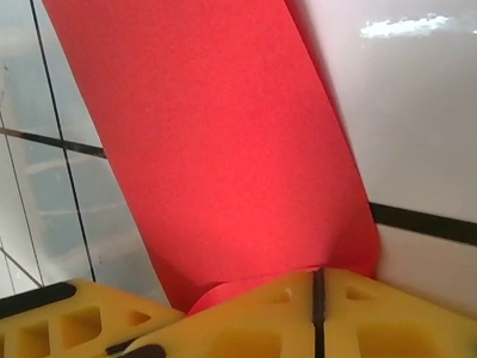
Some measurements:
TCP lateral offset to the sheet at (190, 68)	1.2 inches to the left
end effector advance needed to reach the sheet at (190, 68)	1.4 inches
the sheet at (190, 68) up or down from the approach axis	up
